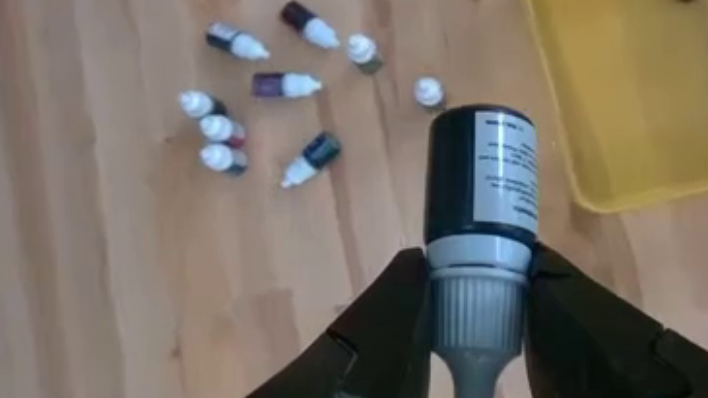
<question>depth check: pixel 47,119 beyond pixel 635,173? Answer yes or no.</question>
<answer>yes</answer>
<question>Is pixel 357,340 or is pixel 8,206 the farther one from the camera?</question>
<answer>pixel 8,206</answer>
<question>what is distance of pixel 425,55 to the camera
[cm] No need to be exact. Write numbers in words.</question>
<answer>forty-four centimetres</answer>
